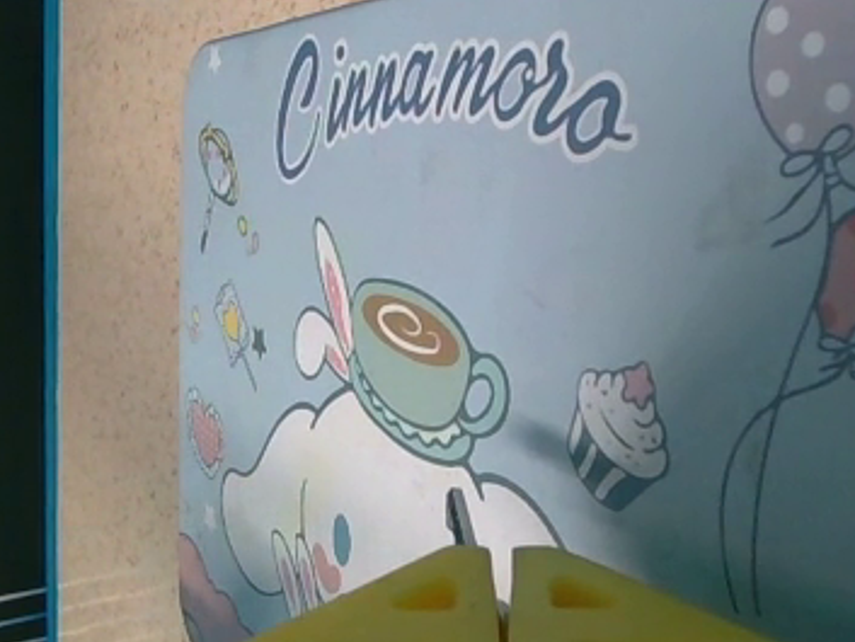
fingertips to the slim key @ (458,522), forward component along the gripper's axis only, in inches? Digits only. 0.9
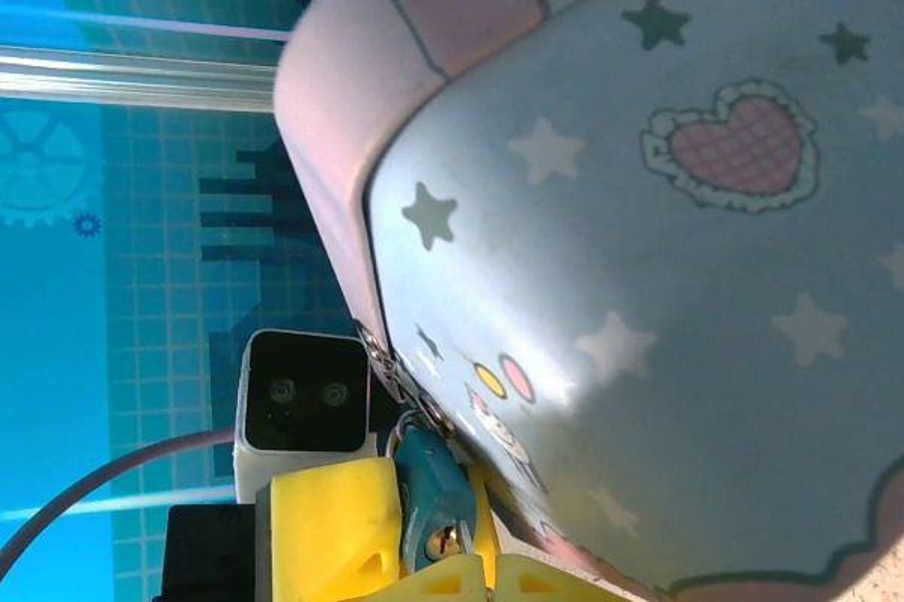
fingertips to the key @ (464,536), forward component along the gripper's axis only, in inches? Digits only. 0.8
